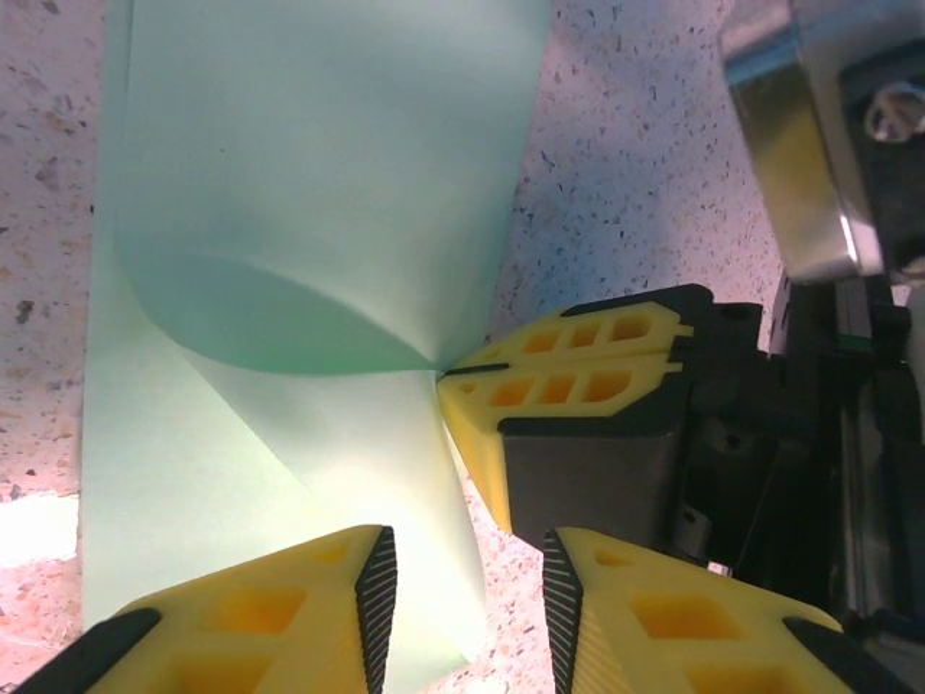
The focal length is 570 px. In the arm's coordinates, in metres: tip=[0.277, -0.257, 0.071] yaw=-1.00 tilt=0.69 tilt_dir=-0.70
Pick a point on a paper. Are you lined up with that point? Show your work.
Paper: pixel (291, 174)
Where the gripper would land if lowered straight down: (319, 429)
Gap right in the picture ≈ -0.002 m
Gap up in the picture ≈ 0.061 m
Picture right, in the arm's axes = (cos(yaw), sin(yaw)) = (cos(-1.00), sin(-1.00)) = (0.540, -0.841)
Picture up, in the arm's axes = (-sin(yaw), cos(yaw)) = (0.841, 0.540)
Move = gap right × picture right + gap up × picture up = -0.002 × (0.540, -0.841) + 0.061 × (0.841, 0.540) = (0.050, 0.035) m
New position = tip + move = (0.277, -0.257) + (0.050, 0.035) = (0.327, -0.222) m
Distance to move = √(0.050² + 0.035²) = 0.061 m
Lined up (within 0.02 m)? 0.061 ≥ 0.02, so no
